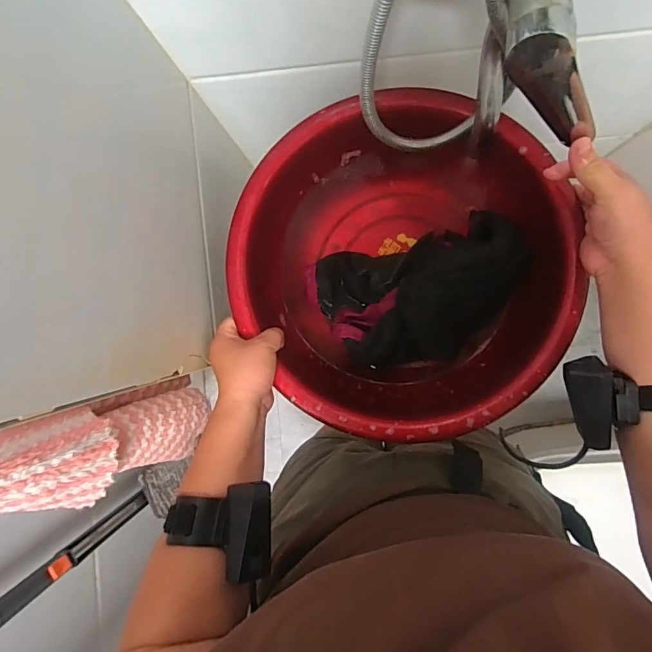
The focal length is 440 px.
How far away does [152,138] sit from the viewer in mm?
410

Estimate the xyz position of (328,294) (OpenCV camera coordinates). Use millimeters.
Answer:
(5, -40, 532)

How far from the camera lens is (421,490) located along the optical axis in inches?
16.72

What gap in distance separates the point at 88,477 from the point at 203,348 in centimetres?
17.0

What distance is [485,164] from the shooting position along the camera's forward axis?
1.655 ft

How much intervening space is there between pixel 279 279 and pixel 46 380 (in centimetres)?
31.1

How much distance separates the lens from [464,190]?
1.715ft

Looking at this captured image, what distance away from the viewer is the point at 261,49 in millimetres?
459

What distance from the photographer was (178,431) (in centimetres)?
42.4

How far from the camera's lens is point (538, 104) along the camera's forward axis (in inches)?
11.77

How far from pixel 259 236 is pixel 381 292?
0.16 metres

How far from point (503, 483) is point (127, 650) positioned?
0.35m

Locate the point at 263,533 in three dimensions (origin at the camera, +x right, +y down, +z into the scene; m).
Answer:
(-0.047, 0.162, 0.356)

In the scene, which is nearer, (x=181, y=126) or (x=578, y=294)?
(x=578, y=294)

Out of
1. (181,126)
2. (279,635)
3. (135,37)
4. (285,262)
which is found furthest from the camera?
(285,262)

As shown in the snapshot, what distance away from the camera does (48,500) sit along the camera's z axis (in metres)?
0.30

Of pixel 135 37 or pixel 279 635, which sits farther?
pixel 135 37

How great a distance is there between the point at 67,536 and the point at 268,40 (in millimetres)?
807

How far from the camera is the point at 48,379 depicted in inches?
10.08

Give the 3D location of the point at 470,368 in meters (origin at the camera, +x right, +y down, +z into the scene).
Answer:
(0.177, 0.050, 0.516)

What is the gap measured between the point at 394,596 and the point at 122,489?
0.81 metres

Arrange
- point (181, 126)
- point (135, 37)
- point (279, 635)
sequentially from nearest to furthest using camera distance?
point (279, 635), point (135, 37), point (181, 126)

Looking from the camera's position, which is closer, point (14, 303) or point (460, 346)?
point (14, 303)
